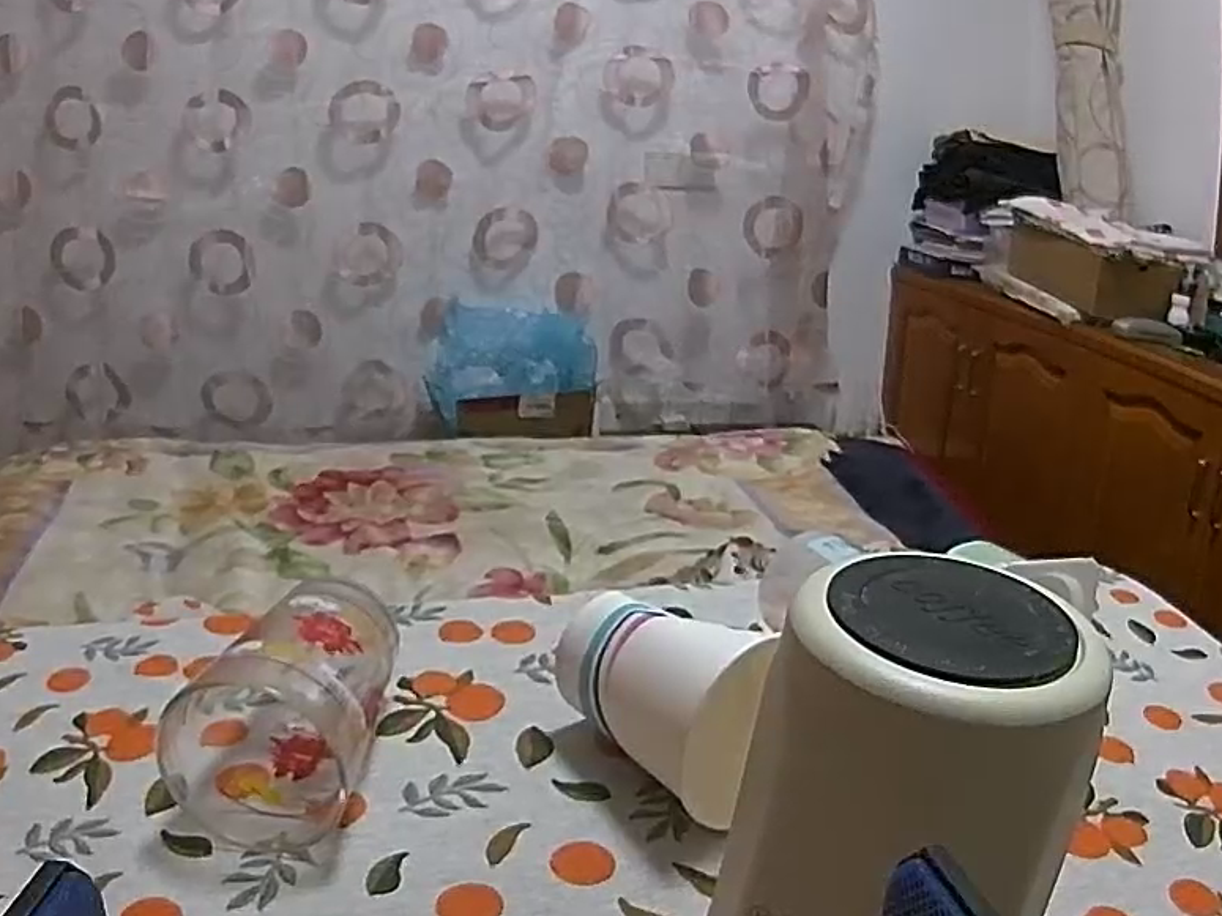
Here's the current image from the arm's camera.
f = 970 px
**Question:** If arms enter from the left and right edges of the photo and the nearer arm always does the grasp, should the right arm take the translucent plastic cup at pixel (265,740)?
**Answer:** no

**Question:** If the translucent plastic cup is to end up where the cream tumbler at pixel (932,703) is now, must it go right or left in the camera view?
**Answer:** right

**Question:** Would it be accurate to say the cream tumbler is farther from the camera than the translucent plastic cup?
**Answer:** no

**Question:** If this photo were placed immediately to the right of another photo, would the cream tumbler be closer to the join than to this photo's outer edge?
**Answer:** no

